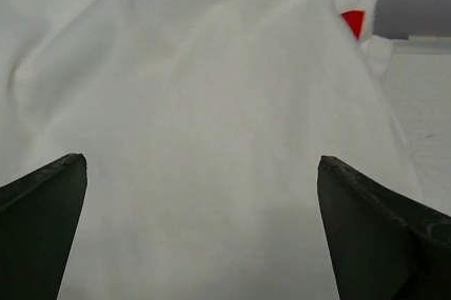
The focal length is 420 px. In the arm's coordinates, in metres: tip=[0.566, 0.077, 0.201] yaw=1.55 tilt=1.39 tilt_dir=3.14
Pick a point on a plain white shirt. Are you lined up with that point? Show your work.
Plain white shirt: pixel (191, 115)
Spot straight below the gripper: (214, 217)
Error right in the image ≈ -0.013 m
Error up in the image ≈ 0.054 m
Image right, in the arm's axes = (cos(yaw), sin(yaw)) = (cos(1.55), sin(1.55)) = (0.021, 1.000)
Image up, in the arm's axes = (-sin(yaw), cos(yaw)) = (-1.000, 0.021)
Move = error right × image right + error up × image up = -0.013 × (0.021, 1.000) + 0.054 × (-1.000, 0.021) = (-0.054, -0.012) m
New position = tip + move = (0.566, 0.077) + (-0.054, -0.012) = (0.512, 0.065) m
Distance to move = √((-0.054)² + (-0.012)²) = 0.055 m
Lined up (within 0.02 m)? 0.055 ≥ 0.02, so no
